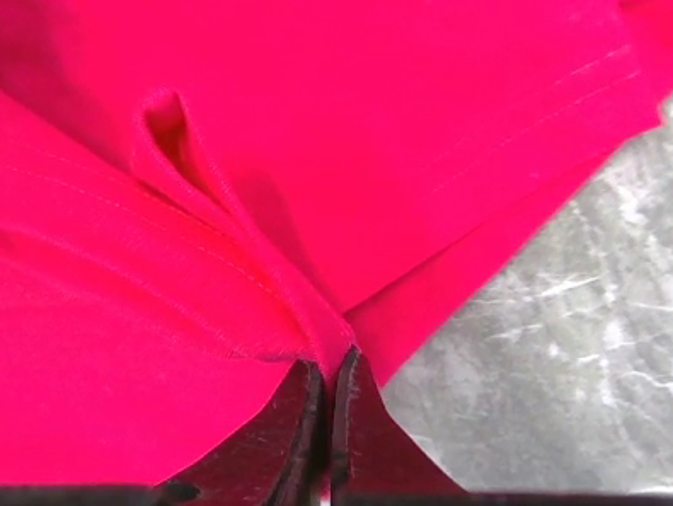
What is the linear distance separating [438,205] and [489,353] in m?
0.052

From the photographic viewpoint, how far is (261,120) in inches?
7.50

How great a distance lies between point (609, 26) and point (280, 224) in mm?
103

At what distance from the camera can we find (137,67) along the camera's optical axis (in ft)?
0.626

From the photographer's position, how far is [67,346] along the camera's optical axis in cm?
20.2

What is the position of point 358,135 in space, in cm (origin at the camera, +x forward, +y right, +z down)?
(18.9, 0.6, -3.3)

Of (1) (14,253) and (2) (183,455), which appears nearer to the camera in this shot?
(1) (14,253)

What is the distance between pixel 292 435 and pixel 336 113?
0.373ft

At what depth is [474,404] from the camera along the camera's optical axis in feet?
0.693

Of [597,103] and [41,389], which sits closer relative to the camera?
[597,103]

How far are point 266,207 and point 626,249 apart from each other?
10.7 centimetres

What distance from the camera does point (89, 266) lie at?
18.1 cm

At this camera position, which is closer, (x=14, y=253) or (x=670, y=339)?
(x=14, y=253)

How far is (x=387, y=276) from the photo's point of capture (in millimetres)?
193

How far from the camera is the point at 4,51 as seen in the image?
19.2cm

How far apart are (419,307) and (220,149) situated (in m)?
0.073

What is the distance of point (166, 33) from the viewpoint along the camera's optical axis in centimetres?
18.8

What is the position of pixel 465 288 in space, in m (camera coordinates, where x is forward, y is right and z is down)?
(0.198, 0.038, 0.011)

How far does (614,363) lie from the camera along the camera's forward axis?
20.5 centimetres

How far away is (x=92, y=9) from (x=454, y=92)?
0.334ft

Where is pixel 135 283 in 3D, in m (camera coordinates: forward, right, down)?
(0.176, -0.052, 0.008)
